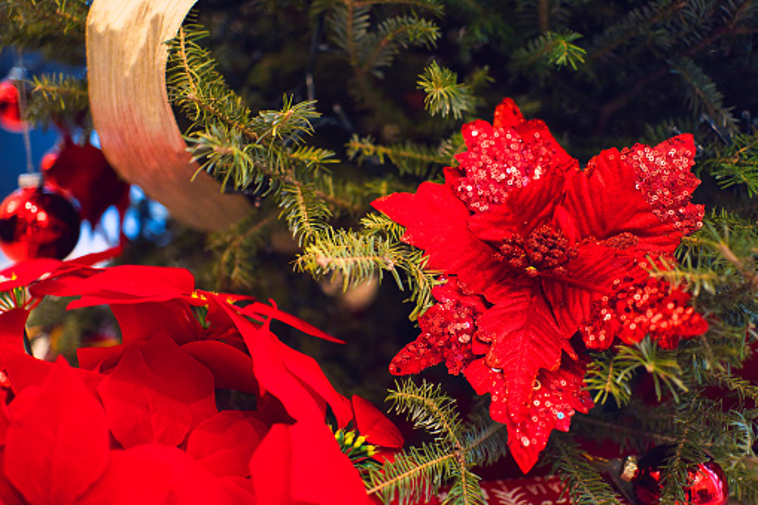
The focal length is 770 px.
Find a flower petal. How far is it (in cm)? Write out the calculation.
Pixel: (444, 234)
Edges: (393, 194), (496, 282)
Size in the image = √((496 - 393)² + (282 - 194)²) = 135 px
Actual size ≈ 9.0 cm
Distance from the camera = focal length × actual size / size in the image = 770 × 9.0 / 135 = 51.3 cm
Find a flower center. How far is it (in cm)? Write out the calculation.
Pixel: (538, 252)
Edges: (498, 253), (575, 252)
Size in the image = √((575 - 498)² + (253 - 252)²) = 77 px
Actual size ≈ 5.1 cm
Distance from the camera = focal length × actual size / size in the image = 770 × 5.1 / 77 = 51.0 cm
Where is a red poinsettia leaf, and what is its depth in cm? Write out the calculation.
Pixel: (124, 285)
Edges: (42, 292), (194, 280)
Size in the image = √((194 - 42)² + (292 - 280)²) = 152 px
Actual size ≈ 10.1 cm
Distance from the camera = focal length × actual size / size in the image = 770 × 10.1 / 152 = 51.2 cm
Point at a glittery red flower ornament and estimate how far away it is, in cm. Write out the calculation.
Pixel: (541, 262)
Edges: (472, 385), (612, 149)
Size in the image = √((612 - 472)² + (385 - 149)²) = 274 px
Actual size ≈ 18.0 cm
Distance from the camera = focal length × actual size / size in the image = 770 × 18.0 / 274 = 50.6 cm
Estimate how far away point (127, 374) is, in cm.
47.6
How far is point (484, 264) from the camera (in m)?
0.514
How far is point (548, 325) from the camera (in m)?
0.497
